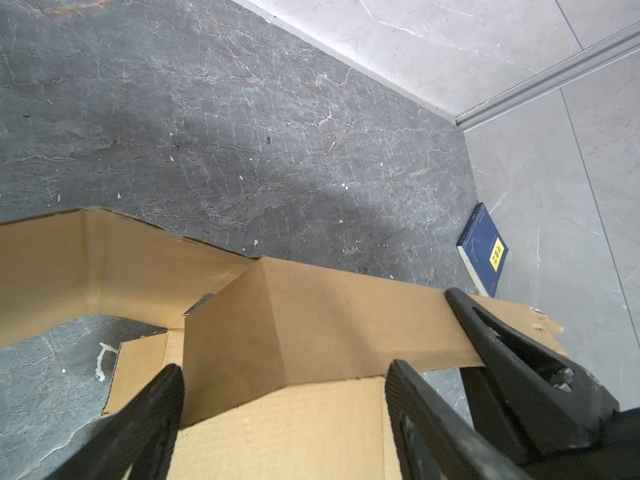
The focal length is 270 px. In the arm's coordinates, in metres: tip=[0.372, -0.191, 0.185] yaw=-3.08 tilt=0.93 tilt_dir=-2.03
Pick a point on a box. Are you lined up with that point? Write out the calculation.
Box: pixel (285, 349)
Going straight down, the gripper lands at: (283, 383)
Gap right in the picture ≈ -0.007 m
Gap up in the picture ≈ 0.011 m
Picture right, in the arm's axes = (cos(yaw), sin(yaw)) = (cos(-3.08), sin(-3.08)) = (-0.998, -0.062)
Picture up, in the arm's axes = (-sin(yaw), cos(yaw)) = (0.062, -0.998)
Move = gap right · picture right + gap up · picture up = -0.007 · (-0.998, -0.062) + 0.011 · (0.062, -0.998) = (0.008, -0.011) m
Goal = tip + move = (0.372, -0.191) + (0.008, -0.011) = (0.380, -0.202) m
Distance to move = √(0.008² + (-0.011)²) = 0.014 m
Lined up (within 0.02 m)? 0.014 < 0.02, so yes
